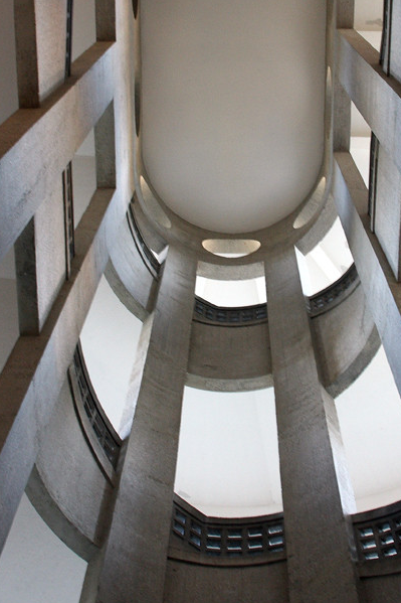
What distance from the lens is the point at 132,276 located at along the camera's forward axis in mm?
11690

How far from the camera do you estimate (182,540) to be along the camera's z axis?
8332 mm

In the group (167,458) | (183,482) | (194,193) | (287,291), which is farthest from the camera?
(183,482)

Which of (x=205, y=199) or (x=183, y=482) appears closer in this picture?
(x=205, y=199)

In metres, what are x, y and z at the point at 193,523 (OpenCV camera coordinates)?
(-0.06, 1.95, 8.62)

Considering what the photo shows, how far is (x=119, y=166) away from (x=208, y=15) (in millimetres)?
3713

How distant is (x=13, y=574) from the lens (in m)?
10.1

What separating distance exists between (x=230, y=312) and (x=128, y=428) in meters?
3.91

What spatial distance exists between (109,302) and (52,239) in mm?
7021

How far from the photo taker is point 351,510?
318 inches

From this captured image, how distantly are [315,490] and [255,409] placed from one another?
10070mm

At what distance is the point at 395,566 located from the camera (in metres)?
7.14

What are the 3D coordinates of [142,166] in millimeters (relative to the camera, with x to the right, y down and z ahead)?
(-860, -1991, 14413)

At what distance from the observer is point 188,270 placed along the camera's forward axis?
537 inches

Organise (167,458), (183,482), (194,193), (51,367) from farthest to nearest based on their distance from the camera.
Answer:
(183,482) > (194,193) > (167,458) > (51,367)

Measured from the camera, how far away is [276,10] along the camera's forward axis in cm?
1366

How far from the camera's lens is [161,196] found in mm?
14890

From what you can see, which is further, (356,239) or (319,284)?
(319,284)

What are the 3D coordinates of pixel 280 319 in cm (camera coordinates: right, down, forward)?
(97, 22, 1170)

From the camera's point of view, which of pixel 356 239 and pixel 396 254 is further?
pixel 356 239

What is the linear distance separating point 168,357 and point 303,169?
5.09 m

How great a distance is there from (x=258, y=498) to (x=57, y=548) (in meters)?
9.79

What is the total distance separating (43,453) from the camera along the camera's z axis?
7.49 metres
